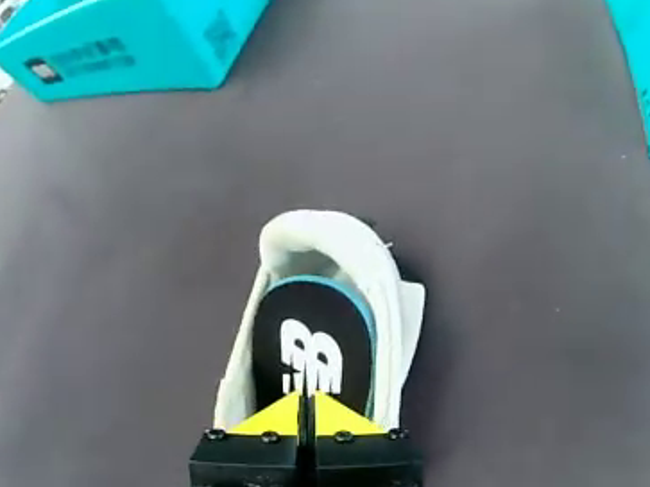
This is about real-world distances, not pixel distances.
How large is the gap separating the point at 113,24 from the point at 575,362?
460 millimetres

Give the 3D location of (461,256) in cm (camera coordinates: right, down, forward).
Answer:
(9.2, 0.9, 24.5)

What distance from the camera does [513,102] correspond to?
0.273 metres

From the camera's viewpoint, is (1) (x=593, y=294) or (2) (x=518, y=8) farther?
(2) (x=518, y=8)

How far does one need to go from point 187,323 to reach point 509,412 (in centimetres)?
23.8

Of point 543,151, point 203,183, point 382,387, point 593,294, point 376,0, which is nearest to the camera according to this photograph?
point 382,387

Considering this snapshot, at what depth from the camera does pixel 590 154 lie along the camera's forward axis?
0.246 m

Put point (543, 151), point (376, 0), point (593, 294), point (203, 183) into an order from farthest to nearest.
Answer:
point (376, 0) > point (203, 183) > point (543, 151) > point (593, 294)

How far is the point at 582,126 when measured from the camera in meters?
0.254

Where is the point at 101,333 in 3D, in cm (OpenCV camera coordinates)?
(-19.6, 7.8, 28.3)

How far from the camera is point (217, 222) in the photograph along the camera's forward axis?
29.2 cm

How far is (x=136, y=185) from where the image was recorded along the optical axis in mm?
326

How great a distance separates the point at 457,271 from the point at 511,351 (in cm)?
6.6

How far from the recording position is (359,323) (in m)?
0.146

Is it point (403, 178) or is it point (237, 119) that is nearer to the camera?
point (403, 178)

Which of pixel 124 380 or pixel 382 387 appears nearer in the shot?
pixel 382 387

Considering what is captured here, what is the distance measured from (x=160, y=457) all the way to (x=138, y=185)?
0.798ft

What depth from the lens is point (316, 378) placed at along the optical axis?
0.158 metres

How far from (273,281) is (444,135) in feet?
0.625

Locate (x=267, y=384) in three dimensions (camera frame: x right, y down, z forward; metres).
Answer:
(-0.026, 0.064, 0.162)

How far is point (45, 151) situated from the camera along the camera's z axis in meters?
0.391

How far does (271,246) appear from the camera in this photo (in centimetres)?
15.3

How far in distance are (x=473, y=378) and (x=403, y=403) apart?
4.8 cm
